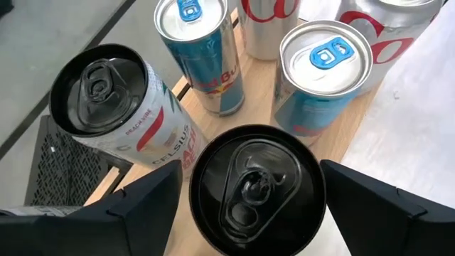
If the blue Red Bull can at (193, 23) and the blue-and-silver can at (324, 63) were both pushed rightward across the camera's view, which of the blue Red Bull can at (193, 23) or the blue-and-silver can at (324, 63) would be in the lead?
the blue-and-silver can
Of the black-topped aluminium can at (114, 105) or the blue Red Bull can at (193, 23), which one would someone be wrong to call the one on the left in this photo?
the blue Red Bull can
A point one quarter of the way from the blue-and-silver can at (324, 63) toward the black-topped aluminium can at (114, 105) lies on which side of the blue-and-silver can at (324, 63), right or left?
left
